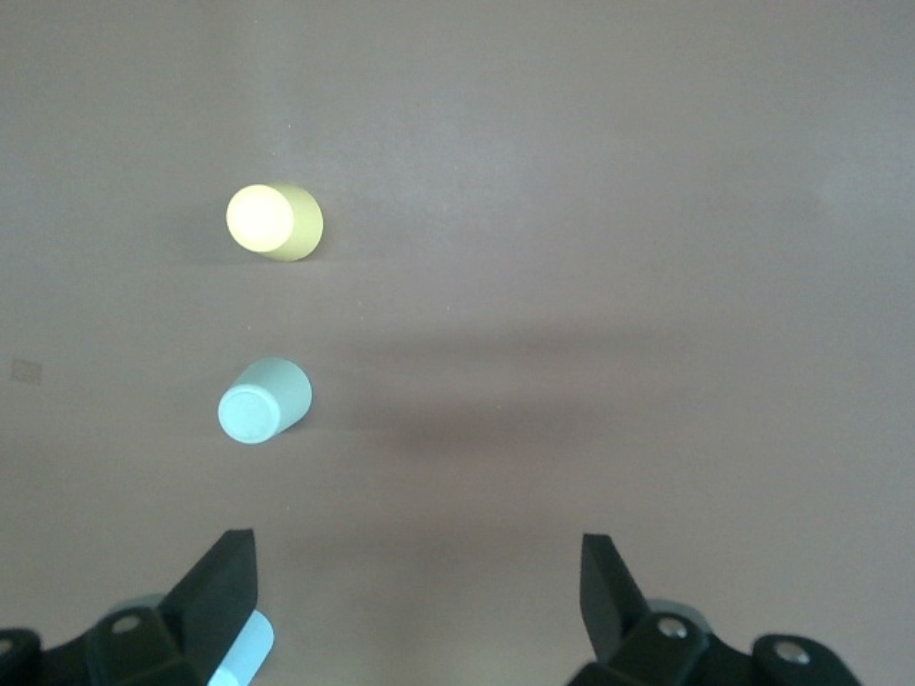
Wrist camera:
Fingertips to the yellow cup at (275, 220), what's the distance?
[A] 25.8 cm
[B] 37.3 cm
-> [B]
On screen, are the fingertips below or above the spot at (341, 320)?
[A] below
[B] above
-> [A]
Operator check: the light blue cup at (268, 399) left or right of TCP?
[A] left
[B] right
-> [A]
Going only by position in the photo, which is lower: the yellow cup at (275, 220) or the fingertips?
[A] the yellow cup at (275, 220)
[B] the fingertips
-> [B]
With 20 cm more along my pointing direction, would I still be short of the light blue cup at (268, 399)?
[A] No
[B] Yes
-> [B]
